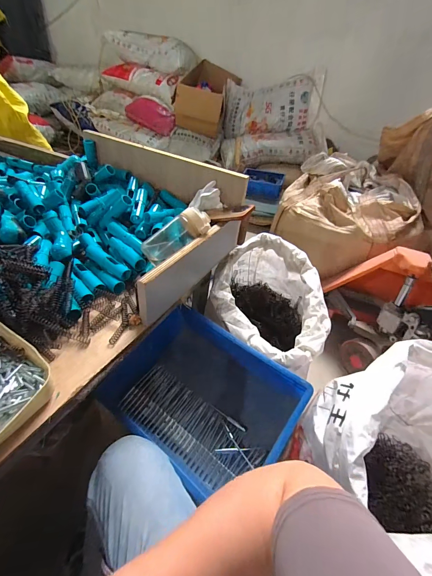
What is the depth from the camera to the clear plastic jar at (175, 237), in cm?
63.1
